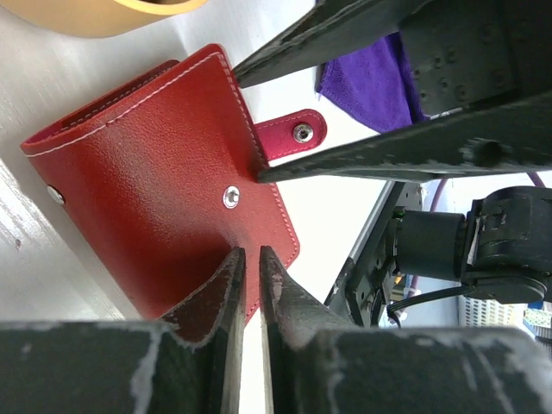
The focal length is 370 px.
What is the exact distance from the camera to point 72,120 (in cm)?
11.3

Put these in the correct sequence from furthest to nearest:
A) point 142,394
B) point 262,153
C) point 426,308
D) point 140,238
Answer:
1. point 426,308
2. point 262,153
3. point 140,238
4. point 142,394

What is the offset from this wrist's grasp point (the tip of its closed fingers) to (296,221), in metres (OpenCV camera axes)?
(0.022, -0.010, 0.087)

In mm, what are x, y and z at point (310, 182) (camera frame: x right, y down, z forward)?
(23, -16, 248)

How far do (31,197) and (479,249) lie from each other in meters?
0.30

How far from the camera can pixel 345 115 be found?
286mm

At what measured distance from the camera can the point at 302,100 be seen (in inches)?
9.21

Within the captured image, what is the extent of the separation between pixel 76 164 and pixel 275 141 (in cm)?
9.5

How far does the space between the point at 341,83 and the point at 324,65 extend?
0.02 metres

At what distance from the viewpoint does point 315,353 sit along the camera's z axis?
0.04 metres

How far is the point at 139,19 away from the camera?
0.10 metres

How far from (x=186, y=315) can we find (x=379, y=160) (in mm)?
78

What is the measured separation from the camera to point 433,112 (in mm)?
158

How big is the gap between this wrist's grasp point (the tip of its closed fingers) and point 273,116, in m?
0.09

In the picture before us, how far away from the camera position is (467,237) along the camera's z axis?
0.33m

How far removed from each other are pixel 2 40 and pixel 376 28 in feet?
0.39

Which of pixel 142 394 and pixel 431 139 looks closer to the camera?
pixel 142 394

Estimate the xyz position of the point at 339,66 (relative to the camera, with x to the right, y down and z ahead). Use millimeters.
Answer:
(42, -95, 255)

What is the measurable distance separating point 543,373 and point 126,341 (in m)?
0.04

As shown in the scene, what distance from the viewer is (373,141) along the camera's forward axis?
121 mm

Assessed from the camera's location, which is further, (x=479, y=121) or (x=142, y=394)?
(x=479, y=121)

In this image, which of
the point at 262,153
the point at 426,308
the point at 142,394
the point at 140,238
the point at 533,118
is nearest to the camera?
the point at 142,394

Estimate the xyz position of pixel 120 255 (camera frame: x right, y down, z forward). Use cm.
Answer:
(-5.0, 1.5, 11.5)

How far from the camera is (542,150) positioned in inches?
3.82

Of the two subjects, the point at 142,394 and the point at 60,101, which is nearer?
the point at 142,394

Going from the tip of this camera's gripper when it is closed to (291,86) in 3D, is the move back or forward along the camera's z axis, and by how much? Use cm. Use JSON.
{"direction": "forward", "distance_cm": 7.4}

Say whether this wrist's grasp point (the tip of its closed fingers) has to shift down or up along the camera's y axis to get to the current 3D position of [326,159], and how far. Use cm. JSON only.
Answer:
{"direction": "up", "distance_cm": 3.6}
